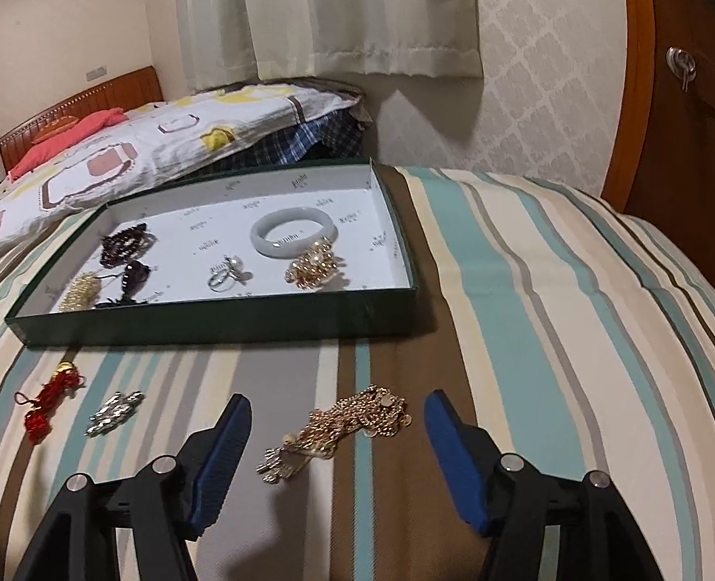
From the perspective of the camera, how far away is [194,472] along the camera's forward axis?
0.065m

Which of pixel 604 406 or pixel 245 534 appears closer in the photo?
pixel 245 534

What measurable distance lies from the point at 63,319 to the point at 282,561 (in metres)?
0.203

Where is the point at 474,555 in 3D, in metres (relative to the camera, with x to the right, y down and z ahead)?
(0.049, 0.103, 0.091)

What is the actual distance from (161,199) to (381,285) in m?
0.282

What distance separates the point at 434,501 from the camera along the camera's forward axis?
0.111 m

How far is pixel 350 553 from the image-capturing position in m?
0.095

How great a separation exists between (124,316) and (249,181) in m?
0.212

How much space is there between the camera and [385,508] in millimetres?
110

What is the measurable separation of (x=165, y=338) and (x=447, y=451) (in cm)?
16.9

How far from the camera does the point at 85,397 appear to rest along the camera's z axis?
0.143 m

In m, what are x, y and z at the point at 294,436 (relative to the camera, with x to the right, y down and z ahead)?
(-0.028, 0.067, 0.136)

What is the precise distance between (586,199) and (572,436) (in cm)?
38.5

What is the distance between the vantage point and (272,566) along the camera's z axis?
0.089 m

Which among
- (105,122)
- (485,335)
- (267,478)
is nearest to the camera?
(267,478)

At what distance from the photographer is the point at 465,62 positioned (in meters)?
0.587

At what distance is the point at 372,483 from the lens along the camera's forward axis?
119mm

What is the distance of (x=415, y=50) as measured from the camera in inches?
23.59

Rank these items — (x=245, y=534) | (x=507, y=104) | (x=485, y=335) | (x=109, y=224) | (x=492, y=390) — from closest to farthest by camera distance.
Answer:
(x=245, y=534), (x=492, y=390), (x=485, y=335), (x=109, y=224), (x=507, y=104)

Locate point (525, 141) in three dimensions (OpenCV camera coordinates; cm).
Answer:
(40.1, -35.9, 64.1)

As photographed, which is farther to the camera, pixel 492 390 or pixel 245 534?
pixel 492 390

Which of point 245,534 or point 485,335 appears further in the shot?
point 485,335

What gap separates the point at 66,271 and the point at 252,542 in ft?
1.052
